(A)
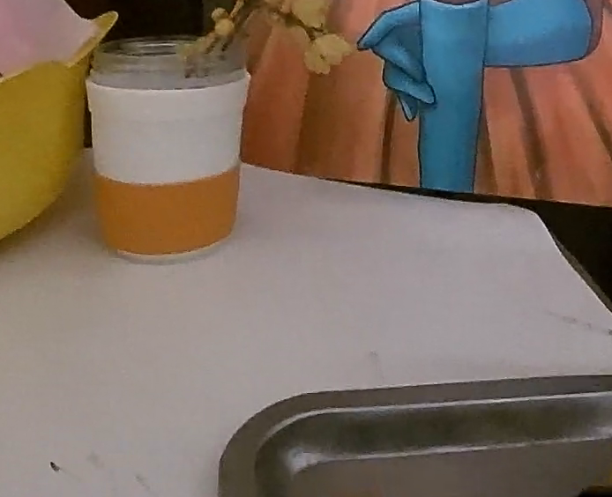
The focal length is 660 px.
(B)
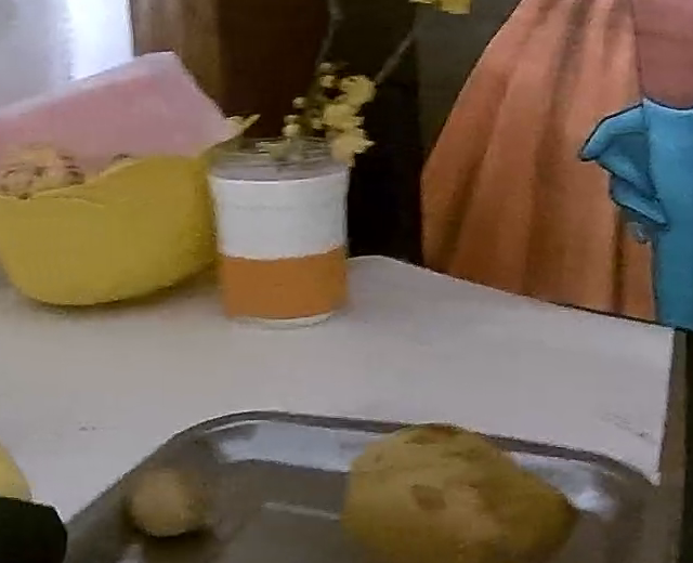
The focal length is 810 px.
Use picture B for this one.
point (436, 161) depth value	818 mm
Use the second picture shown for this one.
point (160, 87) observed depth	564 mm
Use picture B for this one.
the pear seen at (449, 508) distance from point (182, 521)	107 mm
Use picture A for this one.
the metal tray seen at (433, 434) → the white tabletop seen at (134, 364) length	124 mm
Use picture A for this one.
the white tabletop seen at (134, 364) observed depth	261 mm
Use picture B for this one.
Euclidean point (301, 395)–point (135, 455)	93 mm
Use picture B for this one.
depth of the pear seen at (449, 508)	228 mm
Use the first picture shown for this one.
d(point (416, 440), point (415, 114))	525 mm
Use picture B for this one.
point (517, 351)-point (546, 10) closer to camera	point (517, 351)
